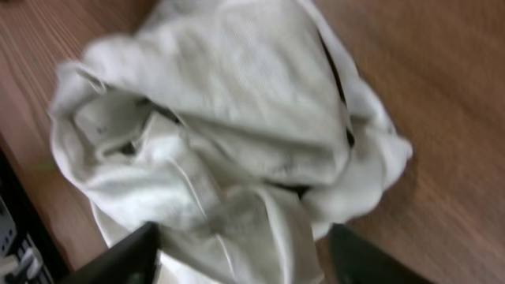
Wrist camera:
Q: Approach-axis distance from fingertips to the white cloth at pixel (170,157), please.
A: 2.6cm.
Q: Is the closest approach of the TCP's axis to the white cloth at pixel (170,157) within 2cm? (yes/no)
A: No.
